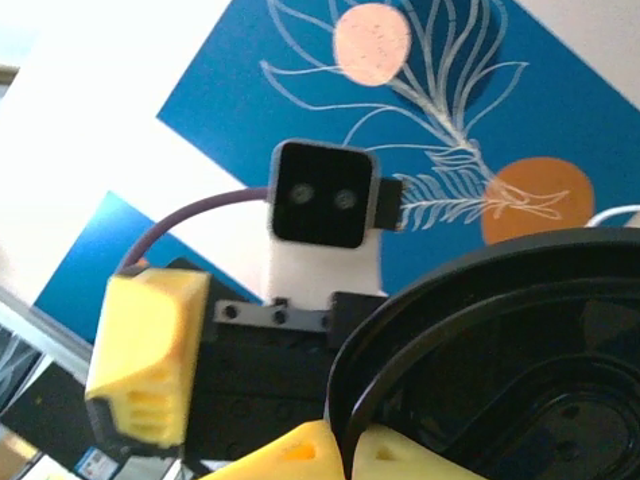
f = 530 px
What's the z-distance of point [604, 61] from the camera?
approx. 68.3 cm
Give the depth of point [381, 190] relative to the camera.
approx. 22.5 cm
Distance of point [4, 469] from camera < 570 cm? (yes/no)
yes
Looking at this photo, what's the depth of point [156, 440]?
approx. 16.2 cm
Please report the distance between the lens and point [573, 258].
approx. 7.1 cm
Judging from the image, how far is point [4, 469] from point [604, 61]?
approx. 499.6 cm
